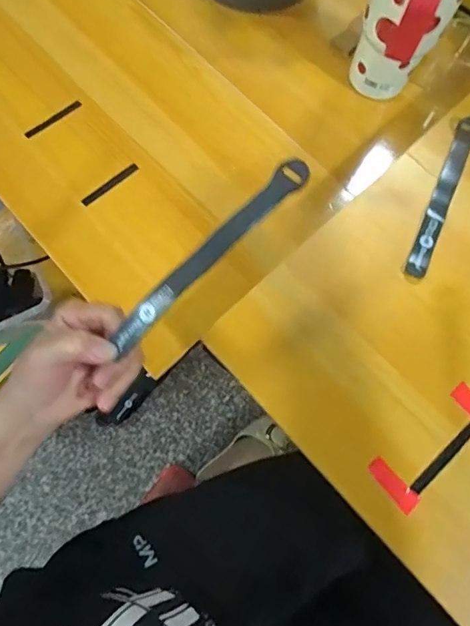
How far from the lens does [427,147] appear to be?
0.514m

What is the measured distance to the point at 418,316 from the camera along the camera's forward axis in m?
0.464

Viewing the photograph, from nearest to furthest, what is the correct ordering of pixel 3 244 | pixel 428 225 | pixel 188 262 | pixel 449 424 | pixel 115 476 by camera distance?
pixel 188 262 < pixel 449 424 < pixel 428 225 < pixel 3 244 < pixel 115 476

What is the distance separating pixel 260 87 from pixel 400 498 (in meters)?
0.492

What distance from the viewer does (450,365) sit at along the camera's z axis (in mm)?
458

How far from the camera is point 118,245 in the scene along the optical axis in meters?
0.568

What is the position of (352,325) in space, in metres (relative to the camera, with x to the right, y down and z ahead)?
(0.111, 0.010, 0.460)

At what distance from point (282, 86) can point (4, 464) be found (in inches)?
20.67

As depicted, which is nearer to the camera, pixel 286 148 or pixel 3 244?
pixel 286 148

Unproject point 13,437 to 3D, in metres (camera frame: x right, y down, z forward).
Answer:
(-0.175, 0.096, 0.386)

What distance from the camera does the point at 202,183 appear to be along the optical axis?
22.43 inches

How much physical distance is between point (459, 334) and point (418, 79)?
35.0cm

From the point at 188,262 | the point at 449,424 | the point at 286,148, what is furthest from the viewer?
the point at 286,148

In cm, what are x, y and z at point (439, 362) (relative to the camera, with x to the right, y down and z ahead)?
(19.1, 4.4, 45.8)

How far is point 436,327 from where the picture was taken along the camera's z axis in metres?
0.463

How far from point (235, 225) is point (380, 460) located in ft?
0.808

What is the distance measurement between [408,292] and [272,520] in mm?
265

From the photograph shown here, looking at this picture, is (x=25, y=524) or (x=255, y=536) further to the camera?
(x=25, y=524)

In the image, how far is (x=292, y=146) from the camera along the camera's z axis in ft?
1.848

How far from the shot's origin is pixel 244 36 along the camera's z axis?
1.966ft

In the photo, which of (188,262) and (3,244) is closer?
(188,262)

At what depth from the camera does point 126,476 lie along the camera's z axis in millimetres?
953

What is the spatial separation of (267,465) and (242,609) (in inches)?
5.19
